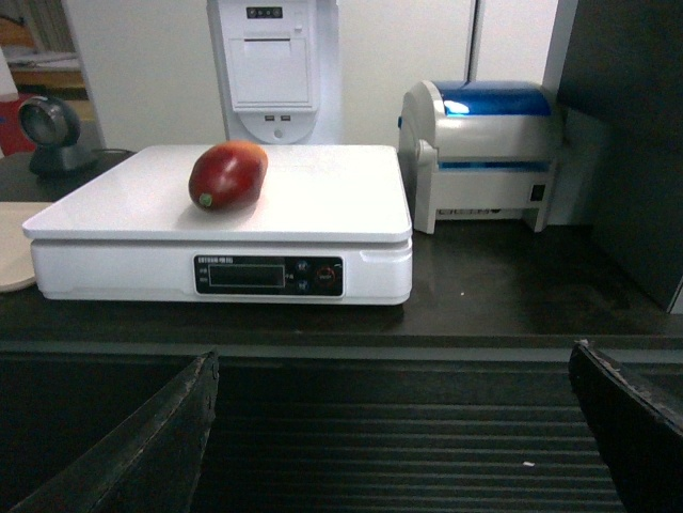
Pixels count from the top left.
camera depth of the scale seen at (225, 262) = 37.8 cm.
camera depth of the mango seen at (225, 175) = 36.7 cm.
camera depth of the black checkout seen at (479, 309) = 42.2 cm.
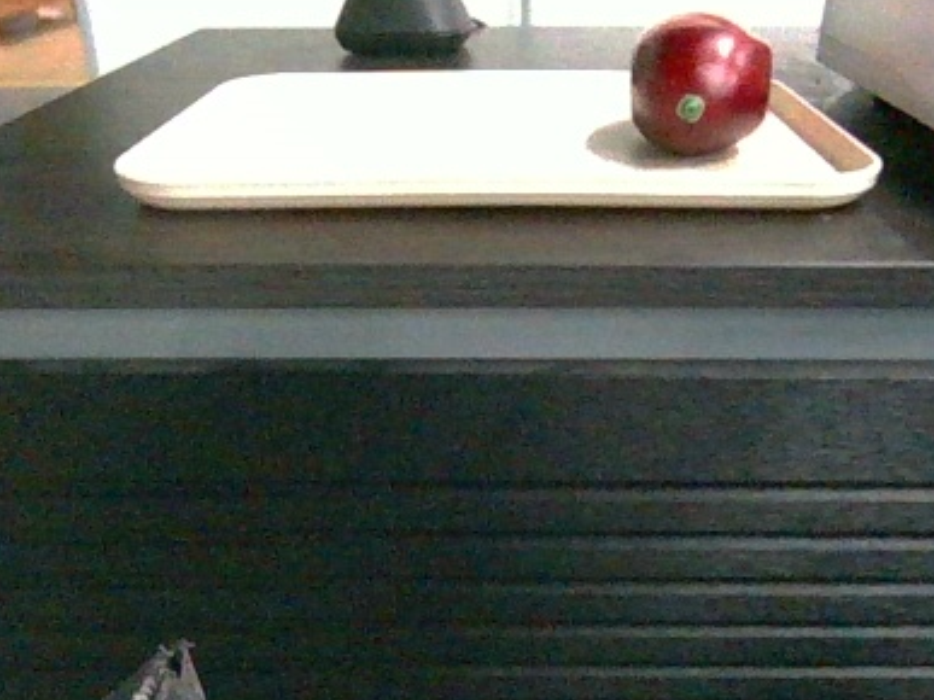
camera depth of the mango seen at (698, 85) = 40.2 cm.
